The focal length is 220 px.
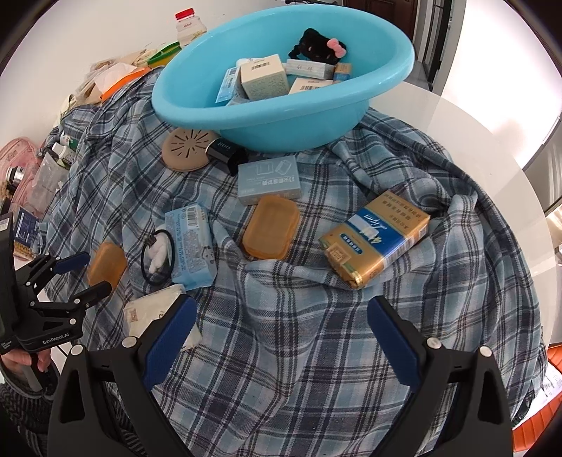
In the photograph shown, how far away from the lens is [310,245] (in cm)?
19.8

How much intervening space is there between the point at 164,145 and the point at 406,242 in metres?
0.291

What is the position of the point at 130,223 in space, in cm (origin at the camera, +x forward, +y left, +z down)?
(21.5, 18.0, -1.5)

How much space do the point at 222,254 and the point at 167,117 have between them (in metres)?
0.133

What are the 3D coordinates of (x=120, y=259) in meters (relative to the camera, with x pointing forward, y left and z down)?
(0.202, 0.187, 0.028)

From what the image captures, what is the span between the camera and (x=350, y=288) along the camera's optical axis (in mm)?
156

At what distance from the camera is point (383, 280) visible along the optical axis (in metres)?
0.154

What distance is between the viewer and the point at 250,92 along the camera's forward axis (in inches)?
9.48

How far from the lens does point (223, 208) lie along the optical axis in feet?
0.734

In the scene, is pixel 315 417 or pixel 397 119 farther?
pixel 397 119

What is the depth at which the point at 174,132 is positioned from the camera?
24.4 centimetres

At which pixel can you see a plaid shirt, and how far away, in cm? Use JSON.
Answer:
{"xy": [299, 352], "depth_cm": 13.7}

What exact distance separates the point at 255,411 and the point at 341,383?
0.078 meters

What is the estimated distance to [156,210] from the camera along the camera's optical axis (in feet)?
0.750

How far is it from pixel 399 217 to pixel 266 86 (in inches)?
9.04

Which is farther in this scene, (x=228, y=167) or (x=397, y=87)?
(x=397, y=87)

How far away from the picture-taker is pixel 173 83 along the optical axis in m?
0.189

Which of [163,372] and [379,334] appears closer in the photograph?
[163,372]
